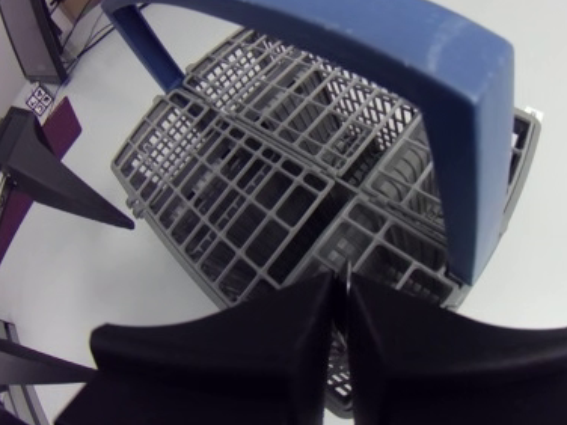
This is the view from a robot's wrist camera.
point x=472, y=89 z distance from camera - 0.039 m
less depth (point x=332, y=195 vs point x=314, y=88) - point x=332, y=195
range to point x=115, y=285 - 0.339 m
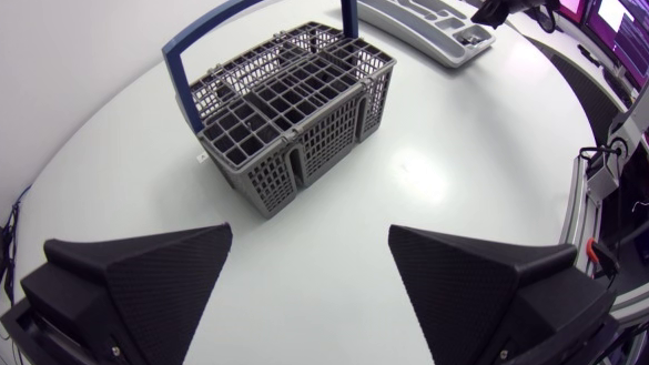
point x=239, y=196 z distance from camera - 0.311 m
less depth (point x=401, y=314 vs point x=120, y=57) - point x=401, y=314
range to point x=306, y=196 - 0.312 m
